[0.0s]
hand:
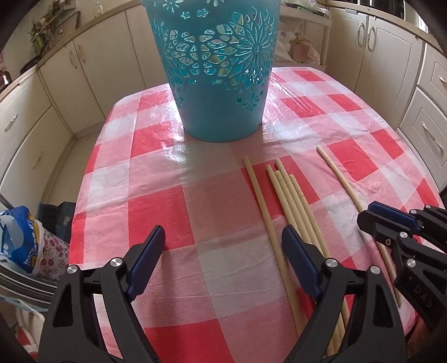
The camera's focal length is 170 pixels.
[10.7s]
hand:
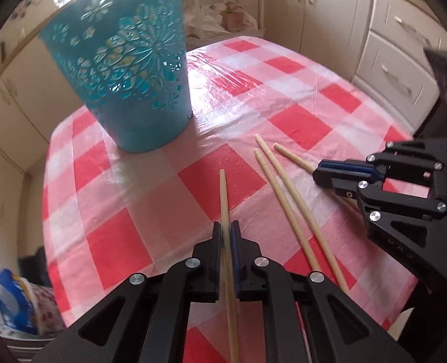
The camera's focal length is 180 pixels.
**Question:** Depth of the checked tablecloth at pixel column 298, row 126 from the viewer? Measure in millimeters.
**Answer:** 177 millimetres.

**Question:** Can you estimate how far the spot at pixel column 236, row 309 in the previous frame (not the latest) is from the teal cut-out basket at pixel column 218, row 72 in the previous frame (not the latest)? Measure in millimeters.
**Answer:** 170 millimetres.

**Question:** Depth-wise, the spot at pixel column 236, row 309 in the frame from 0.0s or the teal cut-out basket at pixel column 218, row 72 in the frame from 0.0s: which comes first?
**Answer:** The spot at pixel column 236, row 309 in the frame from 0.0s.

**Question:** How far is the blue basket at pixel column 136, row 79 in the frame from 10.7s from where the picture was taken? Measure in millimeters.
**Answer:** 103 millimetres.

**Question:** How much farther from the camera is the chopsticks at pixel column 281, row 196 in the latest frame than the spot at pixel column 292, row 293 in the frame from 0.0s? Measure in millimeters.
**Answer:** 48 millimetres.

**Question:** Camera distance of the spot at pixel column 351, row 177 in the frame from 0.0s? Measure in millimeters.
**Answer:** 143 millimetres.

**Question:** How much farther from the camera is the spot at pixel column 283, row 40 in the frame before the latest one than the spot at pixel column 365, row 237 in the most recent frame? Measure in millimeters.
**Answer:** 424 millimetres.

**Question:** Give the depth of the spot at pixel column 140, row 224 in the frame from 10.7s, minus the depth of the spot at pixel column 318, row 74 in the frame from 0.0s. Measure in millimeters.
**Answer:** -169 millimetres.

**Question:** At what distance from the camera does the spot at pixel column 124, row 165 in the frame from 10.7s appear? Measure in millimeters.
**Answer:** 167 millimetres.

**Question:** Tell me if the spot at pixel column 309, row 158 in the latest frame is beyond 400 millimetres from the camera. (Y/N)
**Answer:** N.

